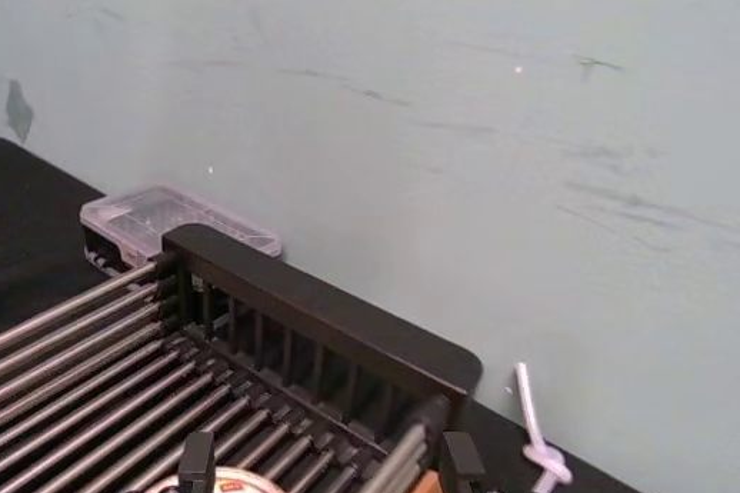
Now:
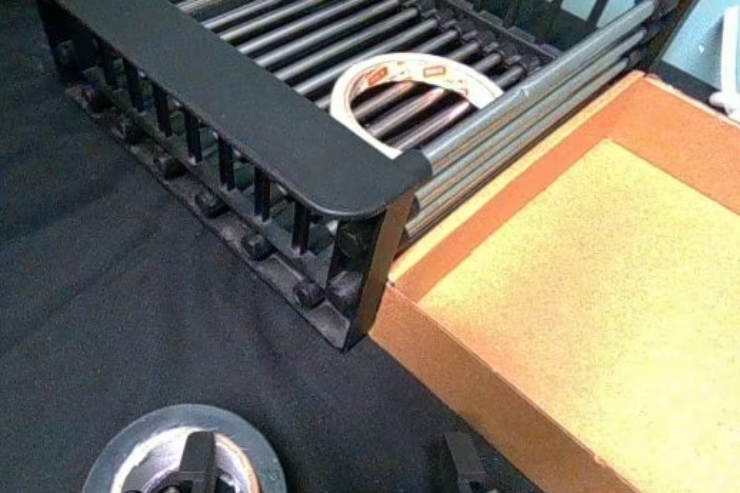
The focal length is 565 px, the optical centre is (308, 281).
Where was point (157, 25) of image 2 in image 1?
out of view
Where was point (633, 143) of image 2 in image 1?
out of view
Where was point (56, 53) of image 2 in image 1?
out of view
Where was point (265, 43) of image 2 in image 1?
[55, 462]
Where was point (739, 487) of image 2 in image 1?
out of view
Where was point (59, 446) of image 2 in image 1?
out of view
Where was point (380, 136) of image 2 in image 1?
out of view
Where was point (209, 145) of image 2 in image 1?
out of view
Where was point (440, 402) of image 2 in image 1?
out of view
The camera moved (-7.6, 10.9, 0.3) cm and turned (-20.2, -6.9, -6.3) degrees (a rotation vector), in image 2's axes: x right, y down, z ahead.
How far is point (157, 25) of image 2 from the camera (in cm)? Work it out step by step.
Same point in image 1: out of view, so can't triangulate
Depth ≈ 19.3 cm
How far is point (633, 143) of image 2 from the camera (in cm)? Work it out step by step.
Same point in image 1: out of view, so can't triangulate
Depth ≈ 30.3 cm
